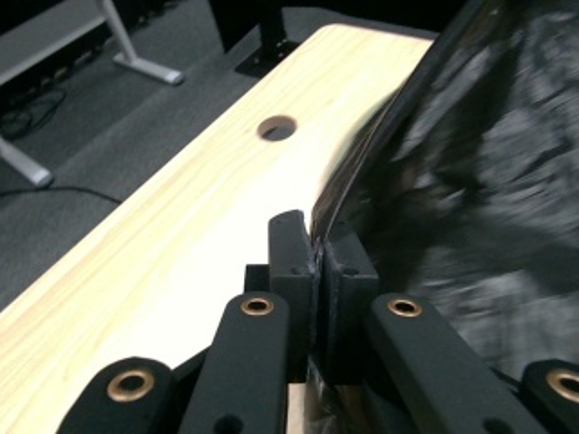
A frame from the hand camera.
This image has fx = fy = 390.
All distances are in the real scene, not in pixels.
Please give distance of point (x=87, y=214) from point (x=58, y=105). 838 mm.
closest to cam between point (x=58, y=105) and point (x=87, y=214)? Point (x=87, y=214).
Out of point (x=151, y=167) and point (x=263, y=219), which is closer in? Point (x=263, y=219).
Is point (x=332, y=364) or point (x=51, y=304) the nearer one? Point (x=332, y=364).
